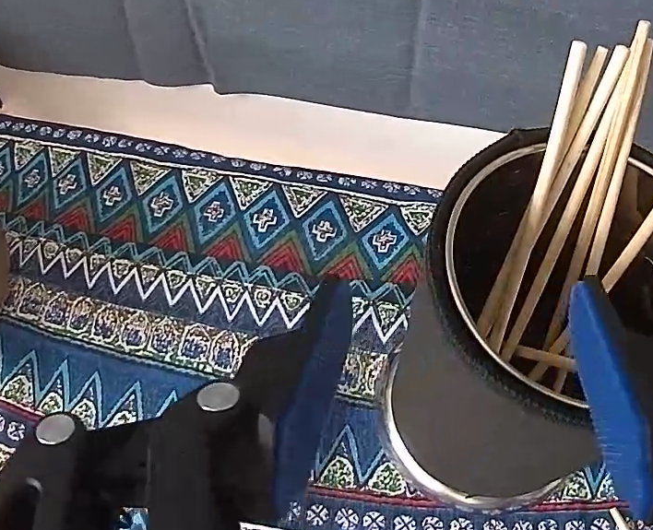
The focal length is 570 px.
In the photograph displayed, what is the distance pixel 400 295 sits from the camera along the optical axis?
0.327m

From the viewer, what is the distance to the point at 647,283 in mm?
197

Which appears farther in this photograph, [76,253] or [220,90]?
[220,90]

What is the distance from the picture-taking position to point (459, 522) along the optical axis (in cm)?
26.7

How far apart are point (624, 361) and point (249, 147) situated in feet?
1.093

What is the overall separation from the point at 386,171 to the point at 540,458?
0.800ft

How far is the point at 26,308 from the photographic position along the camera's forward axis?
322 mm

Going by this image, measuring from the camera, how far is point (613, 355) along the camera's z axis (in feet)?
0.297

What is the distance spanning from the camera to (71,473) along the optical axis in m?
0.073

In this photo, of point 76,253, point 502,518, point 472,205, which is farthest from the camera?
point 76,253

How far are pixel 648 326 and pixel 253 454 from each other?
0.179 metres

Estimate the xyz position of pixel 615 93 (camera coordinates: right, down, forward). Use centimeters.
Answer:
(9.4, -5.5, 16.2)

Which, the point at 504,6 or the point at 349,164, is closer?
the point at 504,6

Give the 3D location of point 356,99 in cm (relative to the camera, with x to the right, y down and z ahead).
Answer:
(2.0, -11.6, 38.7)

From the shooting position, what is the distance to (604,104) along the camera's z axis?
16.6 cm

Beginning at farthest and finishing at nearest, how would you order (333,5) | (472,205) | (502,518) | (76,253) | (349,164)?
(349,164), (76,253), (333,5), (502,518), (472,205)

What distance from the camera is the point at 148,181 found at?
1.209 feet

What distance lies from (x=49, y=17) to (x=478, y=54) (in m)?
0.328

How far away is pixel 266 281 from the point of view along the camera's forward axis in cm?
33.4

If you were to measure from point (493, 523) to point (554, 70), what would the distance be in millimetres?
273

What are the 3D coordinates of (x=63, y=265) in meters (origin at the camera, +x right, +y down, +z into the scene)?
(-0.171, 0.008, 0.341)

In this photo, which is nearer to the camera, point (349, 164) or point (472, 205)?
point (472, 205)
